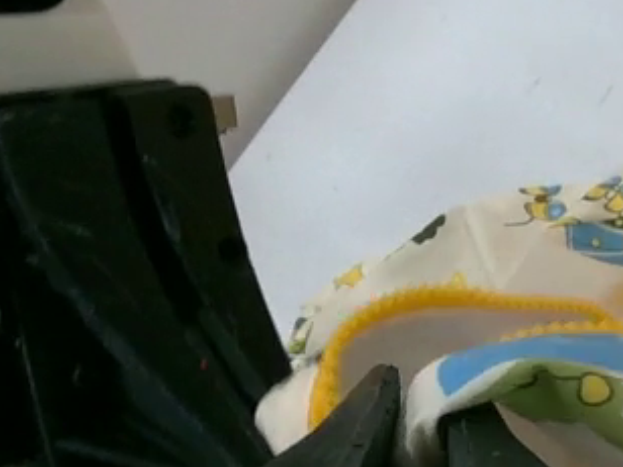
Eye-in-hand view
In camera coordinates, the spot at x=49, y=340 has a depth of 18.5 cm.
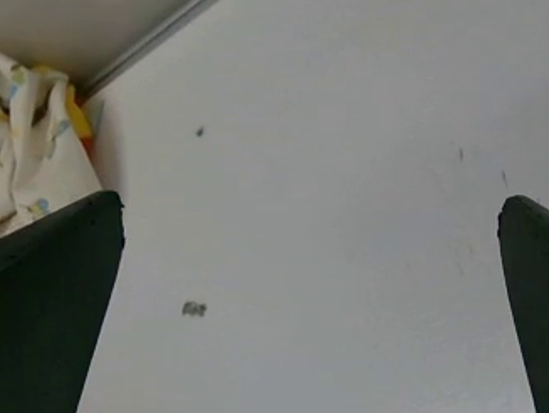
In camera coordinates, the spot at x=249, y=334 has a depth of 52.3 cm.
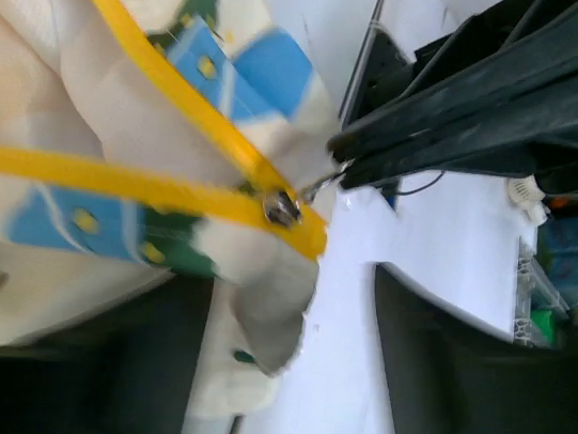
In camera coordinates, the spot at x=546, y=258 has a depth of 386.4 cm.
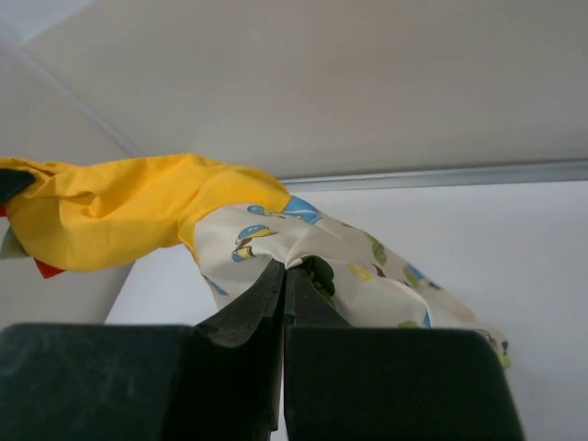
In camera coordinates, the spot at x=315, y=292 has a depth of 10.2 cm.
